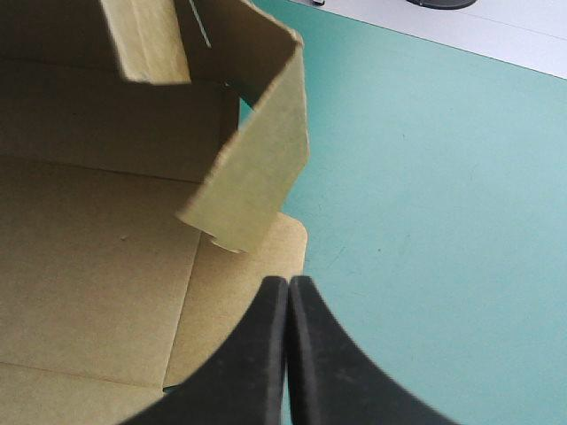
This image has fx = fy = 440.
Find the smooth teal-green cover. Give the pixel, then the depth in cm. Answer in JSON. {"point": [426, 221], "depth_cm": 46.3}
